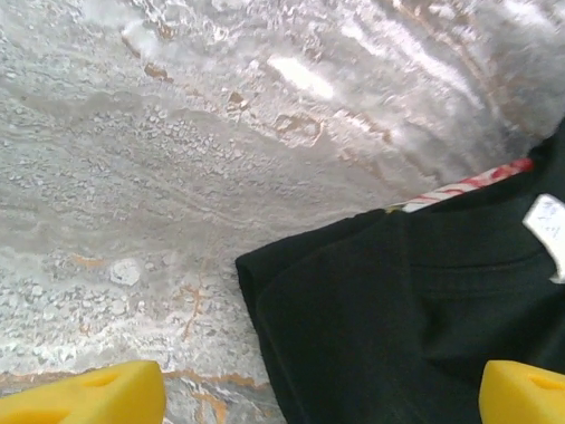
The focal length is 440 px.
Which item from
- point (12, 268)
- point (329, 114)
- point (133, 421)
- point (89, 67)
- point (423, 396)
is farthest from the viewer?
point (329, 114)

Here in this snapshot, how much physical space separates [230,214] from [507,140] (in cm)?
15.6

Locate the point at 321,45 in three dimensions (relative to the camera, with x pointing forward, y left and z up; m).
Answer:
(0.209, -0.019, 0.079)

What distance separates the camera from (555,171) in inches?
6.54

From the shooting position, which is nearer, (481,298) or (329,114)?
(481,298)

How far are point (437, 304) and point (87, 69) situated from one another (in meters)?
0.16

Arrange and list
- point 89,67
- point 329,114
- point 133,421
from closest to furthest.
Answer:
point 133,421 → point 89,67 → point 329,114

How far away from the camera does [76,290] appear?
0.530 feet

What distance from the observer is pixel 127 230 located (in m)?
0.17

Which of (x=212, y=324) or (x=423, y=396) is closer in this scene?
(x=423, y=396)

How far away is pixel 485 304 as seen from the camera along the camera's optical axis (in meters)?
0.14

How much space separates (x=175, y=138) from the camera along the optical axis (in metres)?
0.18

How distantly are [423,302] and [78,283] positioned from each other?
123 mm

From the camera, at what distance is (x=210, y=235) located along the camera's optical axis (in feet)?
0.58

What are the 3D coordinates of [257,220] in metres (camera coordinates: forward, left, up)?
(0.184, 0.010, -0.004)

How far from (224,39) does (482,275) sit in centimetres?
14.5

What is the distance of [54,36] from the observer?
0.18 meters

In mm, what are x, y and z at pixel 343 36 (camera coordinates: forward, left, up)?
(214, -30, 86)

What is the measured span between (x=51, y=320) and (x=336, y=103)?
0.480 ft

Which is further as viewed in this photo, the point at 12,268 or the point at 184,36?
the point at 184,36

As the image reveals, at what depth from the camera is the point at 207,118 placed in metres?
0.19

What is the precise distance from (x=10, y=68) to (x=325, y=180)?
0.13 metres

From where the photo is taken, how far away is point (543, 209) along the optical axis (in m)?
0.15
